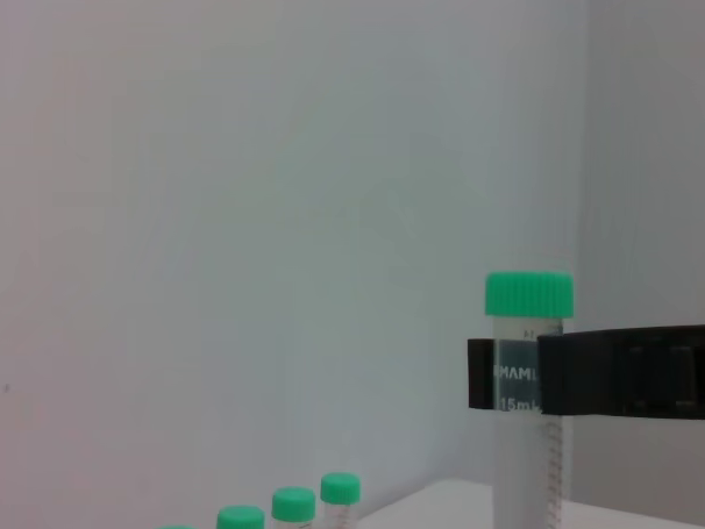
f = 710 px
From the lens, the spot at column 415, row 68 is about 68.5cm away.
The distance from the camera to the spot at column 558, row 21 exceeds that to the spot at column 105, row 14 by 47.5cm.
Ranking the spot at column 582, row 263 and the spot at column 378, row 404 by depth, the farther comes out as the spot at column 582, row 263.
Between the spot at column 15, row 449 and the spot at column 187, row 274, the one that lies farther from the camera is the spot at column 187, row 274.
The distance of the spot at column 582, row 263 from the spot at column 378, row 404 is about 43.3cm.
